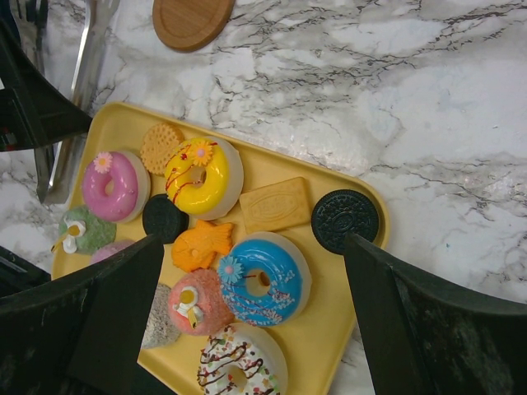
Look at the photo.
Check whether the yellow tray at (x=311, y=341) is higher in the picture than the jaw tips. no
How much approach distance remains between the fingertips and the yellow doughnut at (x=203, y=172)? 4.0 inches
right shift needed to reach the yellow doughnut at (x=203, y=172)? no
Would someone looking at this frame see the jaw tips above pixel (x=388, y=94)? no
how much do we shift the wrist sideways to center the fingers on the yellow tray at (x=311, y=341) 1.6 inches to the right
